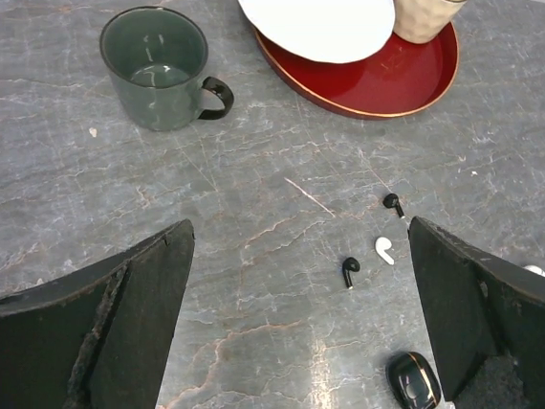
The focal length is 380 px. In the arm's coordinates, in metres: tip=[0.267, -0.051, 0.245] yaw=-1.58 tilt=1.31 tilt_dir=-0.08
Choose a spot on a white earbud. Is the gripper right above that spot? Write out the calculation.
White earbud: pixel (384, 250)
Going straight down, the gripper lands at: (241, 297)
Offset right in the image ≈ 0.154 m
Offset up in the image ≈ 0.054 m
Image right, in the arm's axes = (cos(yaw), sin(yaw)) = (cos(-1.58), sin(-1.58)) = (-0.009, -1.000)
Image up, in the arm's axes = (-sin(yaw), cos(yaw)) = (1.000, -0.009)
Move = offset right × image right + offset up × image up = 0.154 × (-0.009, -1.000) + 0.054 × (1.000, -0.009) = (0.053, -0.154) m
Target = tip + move = (0.267, -0.051) + (0.053, -0.154) = (0.320, -0.205) m
Distance to move = √(0.053² + (-0.154)²) = 0.163 m
Lined up (within 0.02 m)? 0.163 ≥ 0.02, so no
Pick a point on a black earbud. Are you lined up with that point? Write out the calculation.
Black earbud: pixel (350, 268)
Going straight down, the gripper lands at: (241, 297)
Offset right in the image ≈ 0.110 m
Offset up in the image ≈ 0.031 m
Image right, in the arm's axes = (cos(yaw), sin(yaw)) = (cos(-1.58), sin(-1.58)) = (-0.009, -1.000)
Image up, in the arm's axes = (-sin(yaw), cos(yaw)) = (1.000, -0.009)
Move = offset right × image right + offset up × image up = 0.110 × (-0.009, -1.000) + 0.031 × (1.000, -0.009) = (0.030, -0.110) m
Target = tip + move = (0.267, -0.051) + (0.030, -0.110) = (0.297, -0.161) m
Distance to move = √(0.030² + (-0.110)²) = 0.114 m
Lined up (within 0.02 m)? 0.114 ≥ 0.02, so no
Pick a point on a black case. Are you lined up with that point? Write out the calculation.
Black case: pixel (413, 380)
Going straight down, the gripper lands at: (241, 297)
Offset right in the image ≈ 0.164 m
Offset up in the image ≈ -0.073 m
Image right, in the arm's axes = (cos(yaw), sin(yaw)) = (cos(-1.58), sin(-1.58)) = (-0.009, -1.000)
Image up, in the arm's axes = (-sin(yaw), cos(yaw)) = (1.000, -0.009)
Move = offset right × image right + offset up × image up = 0.164 × (-0.009, -1.000) + (-0.073) × (1.000, -0.009) = (-0.074, -0.163) m
Target = tip + move = (0.267, -0.051) + (-0.074, -0.163) = (0.193, -0.214) m
Distance to move = √((-0.074)² + (-0.163)²) = 0.179 m
Lined up (within 0.02 m)? 0.179 ≥ 0.02, so no
